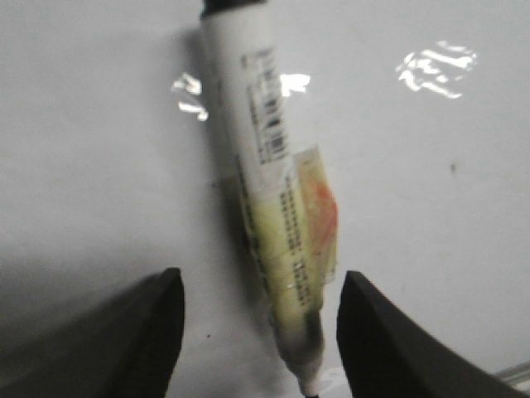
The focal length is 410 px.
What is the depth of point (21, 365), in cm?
12.2
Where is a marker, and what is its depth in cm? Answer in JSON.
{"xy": [236, 26], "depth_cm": 9.1}
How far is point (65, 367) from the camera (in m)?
0.067
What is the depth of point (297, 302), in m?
0.113
